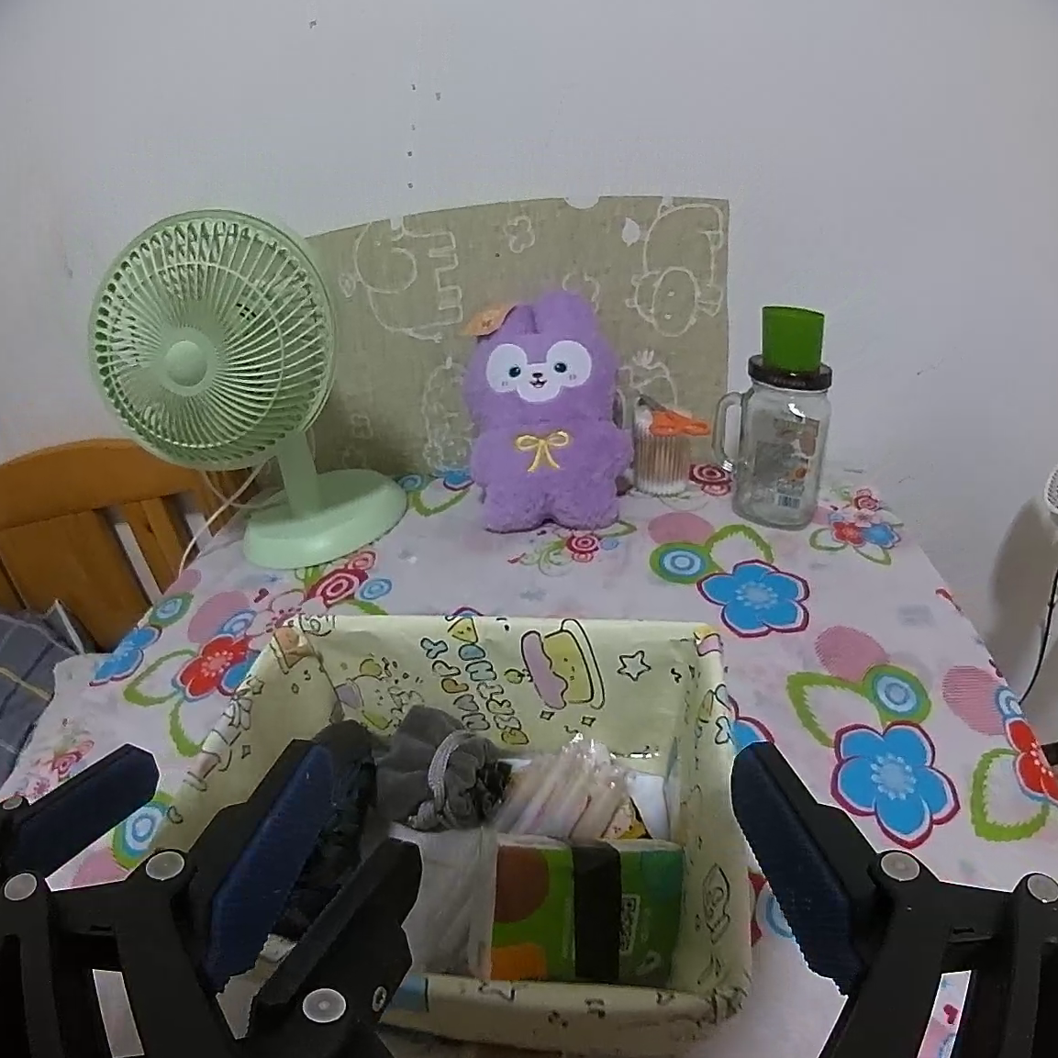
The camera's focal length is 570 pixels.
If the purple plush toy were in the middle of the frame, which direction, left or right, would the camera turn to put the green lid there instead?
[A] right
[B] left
A
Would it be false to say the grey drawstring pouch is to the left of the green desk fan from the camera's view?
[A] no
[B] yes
B
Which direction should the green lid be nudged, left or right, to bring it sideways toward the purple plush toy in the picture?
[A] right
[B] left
B
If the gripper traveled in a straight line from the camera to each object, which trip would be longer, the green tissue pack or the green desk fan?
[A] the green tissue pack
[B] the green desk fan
B
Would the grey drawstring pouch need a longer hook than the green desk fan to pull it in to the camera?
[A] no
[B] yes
A
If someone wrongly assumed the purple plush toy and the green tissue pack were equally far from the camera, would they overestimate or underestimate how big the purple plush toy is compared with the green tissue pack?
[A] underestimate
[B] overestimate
A
